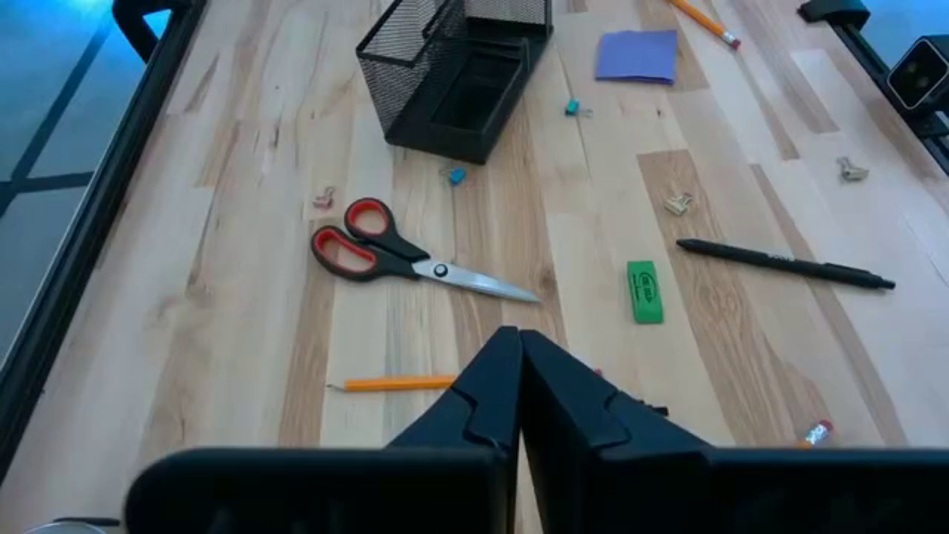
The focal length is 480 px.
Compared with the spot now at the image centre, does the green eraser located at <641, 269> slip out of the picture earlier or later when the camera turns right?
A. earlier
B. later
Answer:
B.
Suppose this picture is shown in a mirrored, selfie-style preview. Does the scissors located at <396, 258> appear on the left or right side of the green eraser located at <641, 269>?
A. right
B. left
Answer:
A.
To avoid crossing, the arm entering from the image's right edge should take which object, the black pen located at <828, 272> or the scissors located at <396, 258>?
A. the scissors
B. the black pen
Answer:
B.
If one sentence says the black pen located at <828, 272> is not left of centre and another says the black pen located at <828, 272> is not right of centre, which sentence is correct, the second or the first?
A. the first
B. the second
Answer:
A.
